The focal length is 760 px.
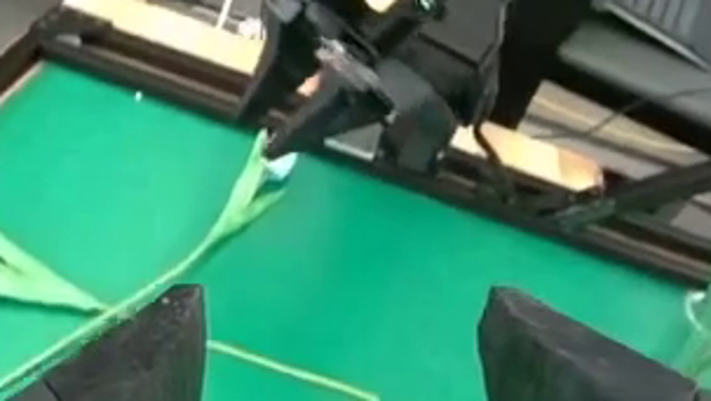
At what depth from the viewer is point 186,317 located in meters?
0.091

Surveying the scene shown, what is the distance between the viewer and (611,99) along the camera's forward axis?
93.7cm

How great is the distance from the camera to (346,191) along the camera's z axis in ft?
2.226

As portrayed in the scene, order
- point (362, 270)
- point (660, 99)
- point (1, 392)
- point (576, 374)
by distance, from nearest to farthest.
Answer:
point (576, 374), point (1, 392), point (362, 270), point (660, 99)

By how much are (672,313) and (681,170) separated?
12.5 centimetres

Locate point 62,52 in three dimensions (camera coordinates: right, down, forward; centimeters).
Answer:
(-27.7, -13.9, 68.7)

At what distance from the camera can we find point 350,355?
53.5cm

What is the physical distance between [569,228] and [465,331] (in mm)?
182

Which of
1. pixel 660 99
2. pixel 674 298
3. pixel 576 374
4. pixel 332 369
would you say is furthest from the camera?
pixel 660 99

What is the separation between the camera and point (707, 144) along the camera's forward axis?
3.029ft

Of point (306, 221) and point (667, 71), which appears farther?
point (667, 71)

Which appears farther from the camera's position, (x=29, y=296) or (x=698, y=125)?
(x=698, y=125)

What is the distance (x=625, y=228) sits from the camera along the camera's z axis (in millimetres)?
749

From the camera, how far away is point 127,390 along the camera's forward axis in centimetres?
7.0

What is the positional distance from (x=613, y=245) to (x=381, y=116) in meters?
0.344

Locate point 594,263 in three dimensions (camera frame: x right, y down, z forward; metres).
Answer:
(0.214, 0.057, 0.715)

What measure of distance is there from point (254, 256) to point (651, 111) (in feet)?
1.857

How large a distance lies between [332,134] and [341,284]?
0.484 ft

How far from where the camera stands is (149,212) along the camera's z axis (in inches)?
22.81

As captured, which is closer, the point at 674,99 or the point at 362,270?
the point at 362,270

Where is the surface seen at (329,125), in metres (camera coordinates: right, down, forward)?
(-0.018, -0.047, 0.479)

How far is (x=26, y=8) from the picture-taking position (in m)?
2.357

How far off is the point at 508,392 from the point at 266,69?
0.408 meters
